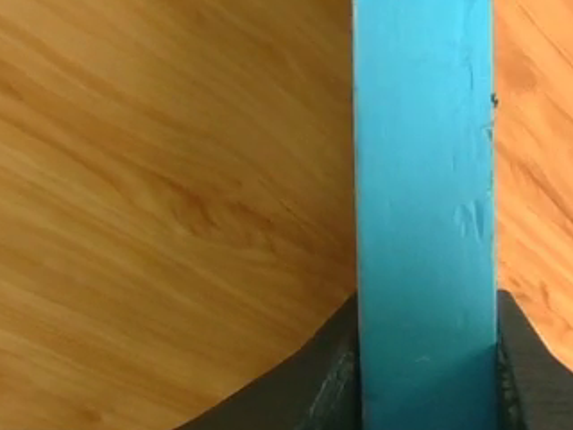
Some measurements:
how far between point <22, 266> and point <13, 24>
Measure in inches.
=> 3.8 inches
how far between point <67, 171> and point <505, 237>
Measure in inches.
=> 11.4 inches
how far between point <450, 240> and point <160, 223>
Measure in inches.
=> 10.9 inches
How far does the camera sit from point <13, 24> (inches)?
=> 13.3 inches
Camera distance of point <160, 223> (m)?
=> 0.376 metres
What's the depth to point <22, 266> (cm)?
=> 34.4 centimetres
